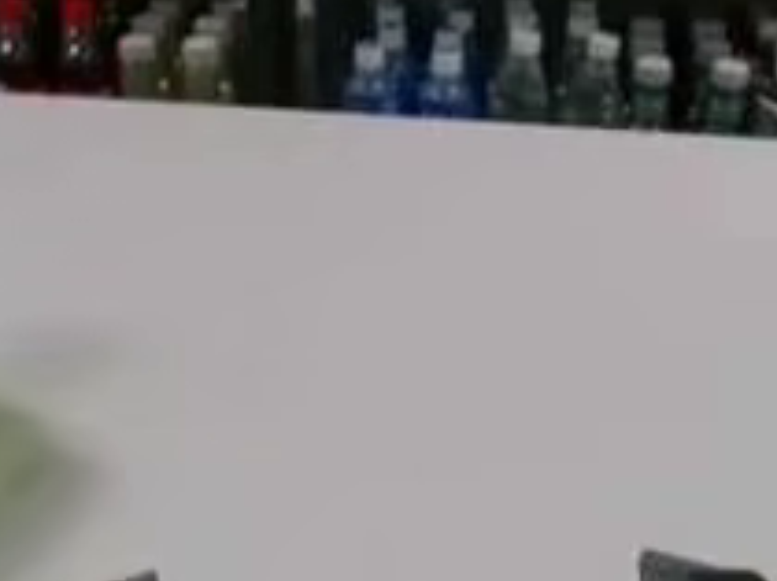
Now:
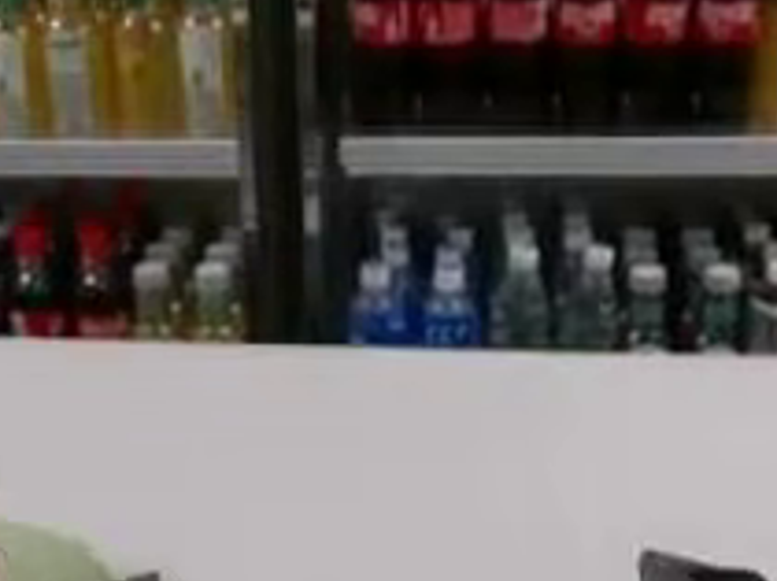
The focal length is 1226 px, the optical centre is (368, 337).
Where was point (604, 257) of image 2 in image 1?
[610, 46]
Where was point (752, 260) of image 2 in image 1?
[763, 56]
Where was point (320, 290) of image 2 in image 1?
[312, 78]
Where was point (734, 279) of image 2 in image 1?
[742, 75]
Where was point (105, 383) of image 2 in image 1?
[70, 141]
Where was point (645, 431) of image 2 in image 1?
[635, 209]
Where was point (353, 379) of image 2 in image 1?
[345, 147]
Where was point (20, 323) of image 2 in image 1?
[0, 87]
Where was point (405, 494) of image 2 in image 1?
[378, 263]
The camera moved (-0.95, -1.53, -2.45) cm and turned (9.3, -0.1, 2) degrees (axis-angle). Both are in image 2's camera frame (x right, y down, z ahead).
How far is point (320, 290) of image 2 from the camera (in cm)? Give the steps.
In image 1: (312, 78)
Lens distortion: small
With the camera's turn undone = (312, 78) rotated by (-9.3, 0.1, -2) degrees = (310, 283)
Shift in x = 310 - 320 = -10 px
Pixels from centre = 310 - 368 = -58 px
Depth = (focal length * move right - pixels from centre * move ahead) / shift = (1226 * (-0.95) - (-58) * (-2.45)) / (-10) = (-1164.7 - 142.1) / (-10) = -1306.8 / (-10) = 130.7 cm
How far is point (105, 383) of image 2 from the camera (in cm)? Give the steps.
In image 1: (70, 141)
Lens distortion: small
With the camera's turn undone = (70, 141) rotated by (-9.3, 0.1, -2) degrees = (73, 352)
Shift in x = 73 - 105 = -32 px
Pixels from centre = 73 - 368 = -295 px
Depth = (focal length * move right - pixels from centre * move ahead) / shift = (1226 * (-0.95) - (-295) * (-2.45)) / (-32) = (-1164.7 - 722.75) / (-32) = -1887.45 / (-32) = 59.0 cm
